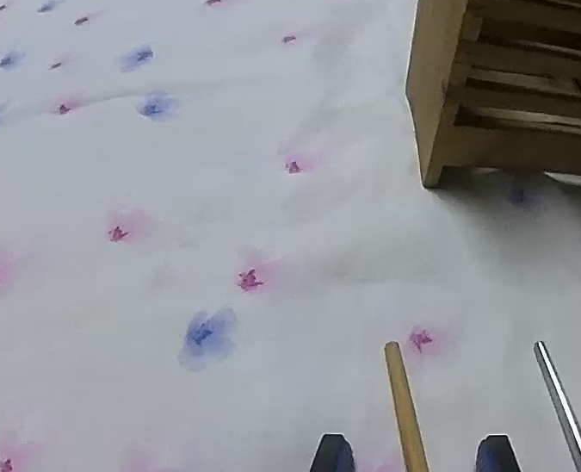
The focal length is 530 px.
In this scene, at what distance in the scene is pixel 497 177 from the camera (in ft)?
0.567

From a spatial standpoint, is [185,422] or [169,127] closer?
[185,422]

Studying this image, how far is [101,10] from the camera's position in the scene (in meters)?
0.251

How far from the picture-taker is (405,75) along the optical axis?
0.684ft

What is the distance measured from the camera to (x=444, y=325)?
0.140 metres

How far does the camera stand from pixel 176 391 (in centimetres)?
13.1

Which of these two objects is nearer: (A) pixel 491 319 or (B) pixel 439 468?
(B) pixel 439 468

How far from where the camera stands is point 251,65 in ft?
0.695

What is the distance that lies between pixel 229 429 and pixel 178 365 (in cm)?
2.2

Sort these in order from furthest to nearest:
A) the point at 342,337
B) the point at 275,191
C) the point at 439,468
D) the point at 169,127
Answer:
1. the point at 169,127
2. the point at 275,191
3. the point at 342,337
4. the point at 439,468

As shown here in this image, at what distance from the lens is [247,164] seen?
178mm

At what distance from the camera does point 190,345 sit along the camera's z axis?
0.455 feet

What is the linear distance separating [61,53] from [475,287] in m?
0.212

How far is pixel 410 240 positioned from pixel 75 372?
10.4cm

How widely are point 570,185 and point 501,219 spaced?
35 mm

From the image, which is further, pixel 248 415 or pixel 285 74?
pixel 285 74

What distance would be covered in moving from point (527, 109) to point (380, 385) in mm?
91

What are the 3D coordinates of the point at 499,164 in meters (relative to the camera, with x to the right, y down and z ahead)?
(0.067, -0.025, 0.165)

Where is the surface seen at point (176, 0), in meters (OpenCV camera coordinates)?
(-0.063, -0.120, 0.251)

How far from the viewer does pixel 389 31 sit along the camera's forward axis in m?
0.229

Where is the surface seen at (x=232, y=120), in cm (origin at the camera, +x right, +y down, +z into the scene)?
(-2.2, -4.2, 19.2)

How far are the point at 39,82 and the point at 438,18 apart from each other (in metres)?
0.171

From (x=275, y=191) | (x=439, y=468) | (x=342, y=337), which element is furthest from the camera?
(x=275, y=191)
